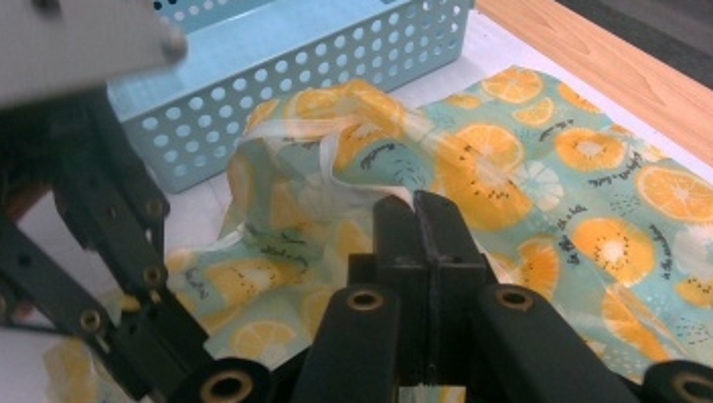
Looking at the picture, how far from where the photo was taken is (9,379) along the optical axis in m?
0.26

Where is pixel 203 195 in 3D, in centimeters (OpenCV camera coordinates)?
(-11.1, -0.4, 32.2)

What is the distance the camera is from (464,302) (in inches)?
3.12

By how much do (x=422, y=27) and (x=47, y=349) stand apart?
0.33 meters

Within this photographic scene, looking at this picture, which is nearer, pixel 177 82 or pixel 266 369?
pixel 266 369

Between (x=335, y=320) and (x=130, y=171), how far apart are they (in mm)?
104

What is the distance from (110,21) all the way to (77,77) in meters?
0.01

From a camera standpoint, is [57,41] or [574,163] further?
[574,163]

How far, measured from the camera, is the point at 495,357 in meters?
0.06

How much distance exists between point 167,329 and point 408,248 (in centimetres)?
9.1

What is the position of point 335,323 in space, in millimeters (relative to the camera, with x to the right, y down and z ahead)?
(-3, 18, 67)

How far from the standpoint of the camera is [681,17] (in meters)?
1.35

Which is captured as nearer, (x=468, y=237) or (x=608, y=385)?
(x=608, y=385)

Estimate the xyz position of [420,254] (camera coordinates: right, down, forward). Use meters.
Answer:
(0.012, 0.010, 0.085)

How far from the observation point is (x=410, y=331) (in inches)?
3.17

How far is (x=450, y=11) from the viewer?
33.0 cm

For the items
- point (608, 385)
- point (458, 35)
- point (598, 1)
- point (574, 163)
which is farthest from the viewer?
point (598, 1)

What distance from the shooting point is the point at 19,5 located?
0.09m

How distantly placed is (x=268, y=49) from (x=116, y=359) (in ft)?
1.11

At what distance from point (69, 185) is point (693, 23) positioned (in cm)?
174.0

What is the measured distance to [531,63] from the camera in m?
0.37

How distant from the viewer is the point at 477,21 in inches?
16.16

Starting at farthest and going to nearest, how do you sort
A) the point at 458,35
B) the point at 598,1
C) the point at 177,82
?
the point at 598,1 > the point at 177,82 > the point at 458,35
